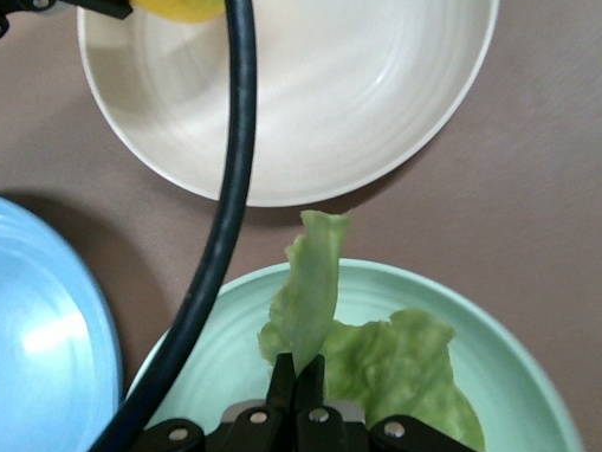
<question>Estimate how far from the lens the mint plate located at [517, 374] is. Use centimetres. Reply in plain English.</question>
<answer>The z-distance from the camera to the mint plate located at [517, 374] is 19.0 cm.</answer>
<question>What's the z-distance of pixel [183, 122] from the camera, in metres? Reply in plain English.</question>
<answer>Pixel [183, 122] has a depth from the camera of 0.233 m.</answer>
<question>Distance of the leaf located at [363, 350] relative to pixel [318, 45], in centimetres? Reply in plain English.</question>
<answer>From pixel [318, 45] to the leaf located at [363, 350] it is 14.7 cm.</answer>
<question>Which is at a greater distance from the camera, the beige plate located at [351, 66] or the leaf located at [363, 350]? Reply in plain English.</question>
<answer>Looking at the beige plate located at [351, 66] and the leaf located at [363, 350], the one further back is the beige plate.</answer>
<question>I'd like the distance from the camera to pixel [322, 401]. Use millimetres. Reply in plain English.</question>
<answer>Pixel [322, 401] appears at a camera distance of 133 mm.</answer>
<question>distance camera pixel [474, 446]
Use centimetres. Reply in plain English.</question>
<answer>In this image, the depth of pixel [474, 446] is roughly 17.1 cm.</answer>
